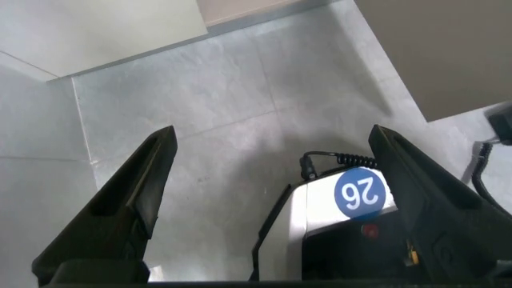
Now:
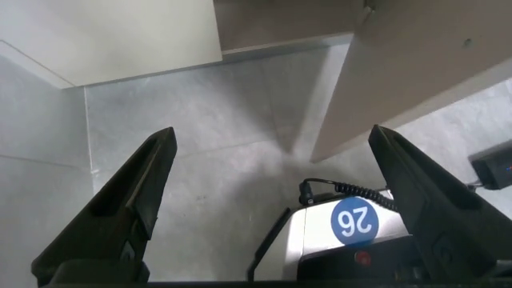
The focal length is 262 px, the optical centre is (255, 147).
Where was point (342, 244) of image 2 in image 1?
[348, 217]
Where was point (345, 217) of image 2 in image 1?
[349, 189]
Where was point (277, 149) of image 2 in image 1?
[276, 122]
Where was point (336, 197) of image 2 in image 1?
[339, 169]
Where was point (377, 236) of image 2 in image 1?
[384, 206]
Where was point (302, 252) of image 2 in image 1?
[305, 228]
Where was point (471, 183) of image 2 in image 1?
[487, 141]
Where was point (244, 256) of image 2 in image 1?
[252, 234]
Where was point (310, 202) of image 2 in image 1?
[312, 177]
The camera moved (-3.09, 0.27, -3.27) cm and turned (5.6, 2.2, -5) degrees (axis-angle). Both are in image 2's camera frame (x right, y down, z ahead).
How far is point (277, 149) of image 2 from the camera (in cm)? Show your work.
In image 1: (276, 122)
Lens distortion: small
With the camera's turn undone = (276, 122) rotated by (-5.6, -2.2, 5) degrees = (267, 149)
Parallax in x = 267 − 277 = -10 px
Pixels from centre = 267 − 255 = 12 px
Depth = (focal length × move right − pixels from centre × move ahead) / parallax = (262 × (-3.09) − 12 × (-3.27)) / (-10) = (-809.58 − (-39.24)) / (-10) = -770.34 / (-10) = 77.0 cm
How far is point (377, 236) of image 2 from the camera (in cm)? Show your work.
In image 1: (384, 206)
Lens distortion: small
With the camera's turn undone = (384, 206) rotated by (-5.6, -2.2, 5) degrees = (369, 243)
Parallax in x = 369 − 377 = -8 px, too small to triangulate
Estimated depth ≈ 51.7 cm
